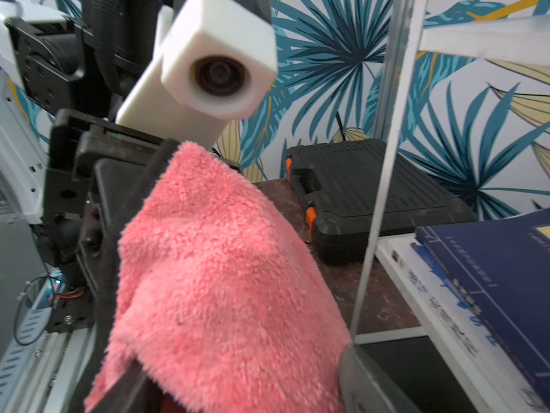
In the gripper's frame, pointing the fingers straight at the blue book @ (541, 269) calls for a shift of 8.0 inches right and 1.3 inches down.
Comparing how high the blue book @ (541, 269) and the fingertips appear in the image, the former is higher.
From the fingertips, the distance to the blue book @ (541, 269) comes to 8.8 inches.
